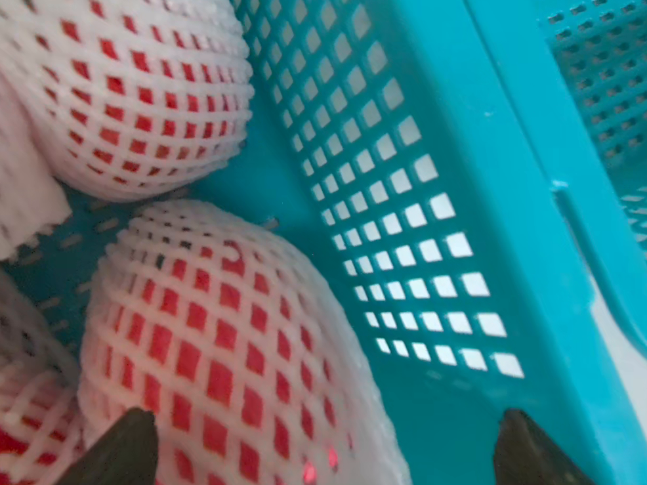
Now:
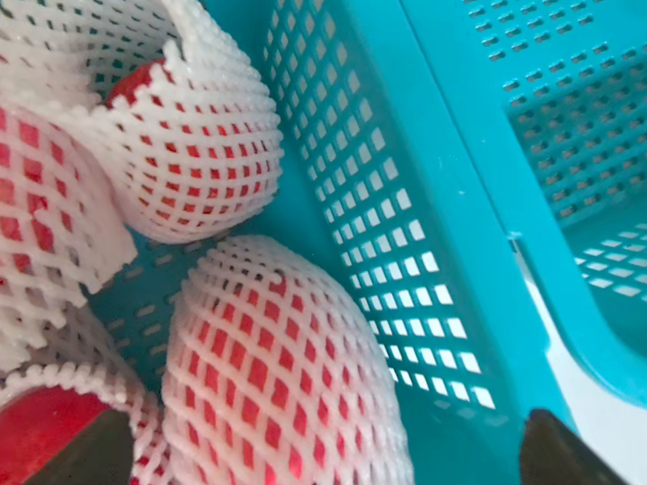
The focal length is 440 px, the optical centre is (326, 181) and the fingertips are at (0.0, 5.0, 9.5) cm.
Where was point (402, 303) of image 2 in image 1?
[400, 261]
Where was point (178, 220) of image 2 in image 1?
[124, 165]
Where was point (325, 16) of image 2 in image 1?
out of view
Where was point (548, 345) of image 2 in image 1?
[593, 305]
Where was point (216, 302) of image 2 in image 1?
[148, 287]
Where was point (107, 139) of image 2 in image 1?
[10, 25]
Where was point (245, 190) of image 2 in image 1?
[209, 130]
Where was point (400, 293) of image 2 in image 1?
[398, 250]
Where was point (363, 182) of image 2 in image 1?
[353, 118]
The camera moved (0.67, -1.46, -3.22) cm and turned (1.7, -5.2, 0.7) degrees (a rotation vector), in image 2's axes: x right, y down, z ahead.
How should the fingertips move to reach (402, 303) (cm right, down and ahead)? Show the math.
Same point in image 1: (400, 261)
Lens distortion: small
Without the rotation = (400, 261) rotated by (-1.7, 5.2, -0.7) degrees = (443, 275)
Shift in x = 443 − 402 = 41 px
Pixels from centre = 443 − 326 = 117 px
Depth = (focal length × move right − pixels from centre × move ahead) ÷ shift = (440 × 0.67 − 117 × (-3.22)) ÷ 41 = (294.8 − (-376.74)) ÷ 41 = 671.54 ÷ 41 = 16.4 cm
Right of the camera ≈ 2.8 cm
Down from the camera ≈ 4.3 cm
Offset = (right, down, depth) − fingertips = (2.8, 4.3, 16.4) − (0.0, 5.0, 9.5) = (2.8, -0.7, 6.9) cm
Would the fingertips close on that exact spot? no
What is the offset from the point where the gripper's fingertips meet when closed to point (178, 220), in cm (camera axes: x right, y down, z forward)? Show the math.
Same point in image 1: (124, 165)
Lens distortion: small
Without the rotation = (124, 165) rotated by (-1.7, 5.2, -0.7) degrees = (171, 181)
Shift in y = 181 − 220 = -39 px
Pixels from centre = 181 − 181 = 0 px
Depth = (focal length × move down − pixels from centre × move ahead) ÷ shift = (440 × (-1.46) − 0 × (-3.22)) ÷ (-39) = (-642.4 − 0) ÷ (-39) = -642.4 ÷ (-39) = 16.5 cm
Right of the camera = (x − centre x) × depth ÷ focal length = (178 − 326) × 16.5 ÷ 440 = -5.5 cm
Down from the camera = (y − centre y) × depth ÷ focal length = (220 − 181) × 16.5 ÷ 440 = 1.5 cm
Offset = (right, down, depth) − fingertips = (-5.5, 1.5, 16.5) − (0.0, 5.0, 9.5) = (-5.5, -3.5, 7.0) cm
Would the fingertips close on that exact spot? no
